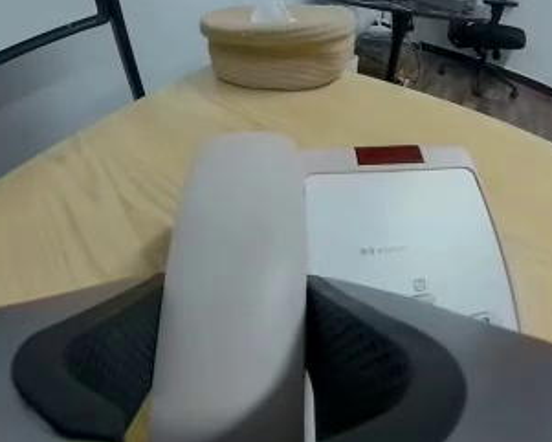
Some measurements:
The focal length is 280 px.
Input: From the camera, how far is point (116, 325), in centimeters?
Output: From where the picture was taken, point (116, 325) is about 6.8 centimeters away.
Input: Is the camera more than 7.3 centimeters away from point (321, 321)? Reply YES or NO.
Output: YES
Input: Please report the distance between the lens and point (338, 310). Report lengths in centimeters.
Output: In this image, the depth of point (338, 310) is roughly 8.2 centimeters.
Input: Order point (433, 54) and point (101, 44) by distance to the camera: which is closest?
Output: Out of point (433, 54) and point (101, 44), closest to the camera is point (101, 44).
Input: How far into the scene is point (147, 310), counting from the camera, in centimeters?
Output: From the viewpoint of this photo, point (147, 310) is 8.3 centimeters away.
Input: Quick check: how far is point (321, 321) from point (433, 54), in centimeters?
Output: The 3D distance between point (321, 321) and point (433, 54) comes to 295.7 centimeters.
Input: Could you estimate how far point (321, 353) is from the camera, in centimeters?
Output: Point (321, 353) appears at a camera distance of 9.2 centimeters.
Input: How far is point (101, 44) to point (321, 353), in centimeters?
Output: The Euclidean distance from point (101, 44) to point (321, 353) measures 83.2 centimeters.
